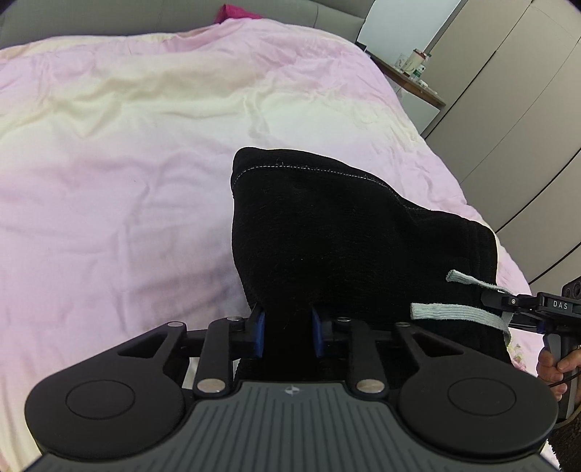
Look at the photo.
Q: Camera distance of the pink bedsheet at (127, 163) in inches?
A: The camera is 11.6 inches from the pink bedsheet at (127, 163).
